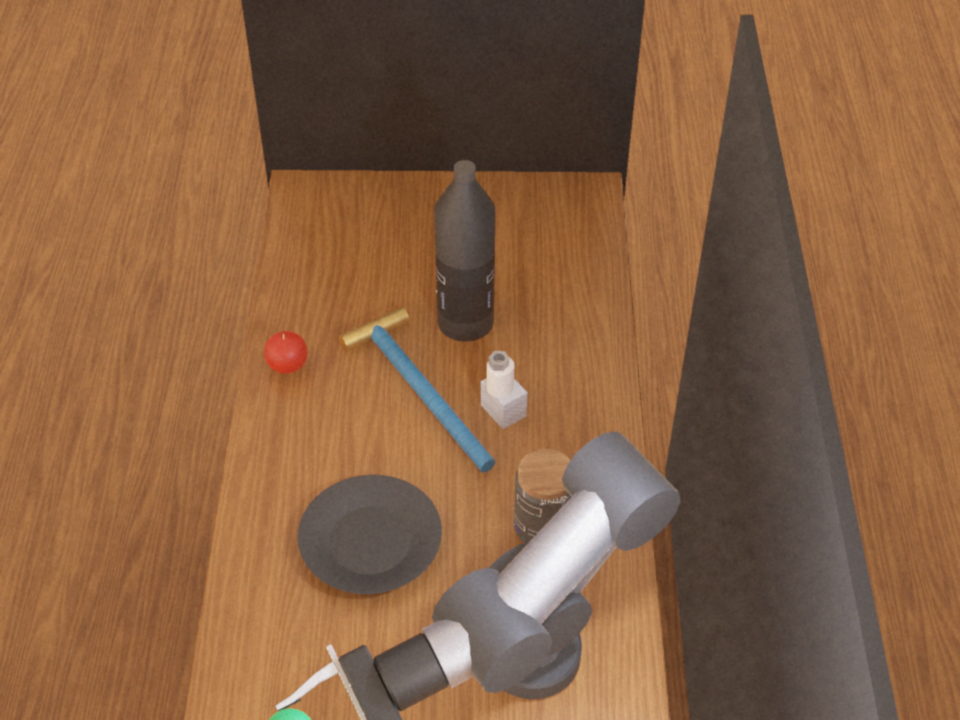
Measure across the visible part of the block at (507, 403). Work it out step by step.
Real size ≈ 6.9 cm
Endpoints: (481, 403), (526, 403)
Size in the image = 526 - 481 = 45 px
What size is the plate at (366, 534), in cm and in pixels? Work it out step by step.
Real size ≈ 19.3 cm
Endpoints: (298, 534), (441, 534)
Size in the image = 441 - 298 = 143 px
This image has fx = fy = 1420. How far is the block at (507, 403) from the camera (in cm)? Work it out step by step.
Depth = focal length * real size / size in the image = 1420 * 6.9 / 45 = 217.7 cm
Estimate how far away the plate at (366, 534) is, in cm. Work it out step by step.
Depth = focal length * real size / size in the image = 1420 * 19.3 / 143 = 191.7 cm
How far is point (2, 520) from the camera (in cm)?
300.1
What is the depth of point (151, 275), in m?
3.489
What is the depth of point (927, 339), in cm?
335.3
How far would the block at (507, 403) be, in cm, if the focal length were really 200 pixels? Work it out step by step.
Depth = focal length * real size / size in the image = 200 * 6.9 / 45 = 30.7 cm
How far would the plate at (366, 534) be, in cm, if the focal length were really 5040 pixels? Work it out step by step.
Depth = focal length * real size / size in the image = 5040 * 19.3 / 143 = 680.2 cm
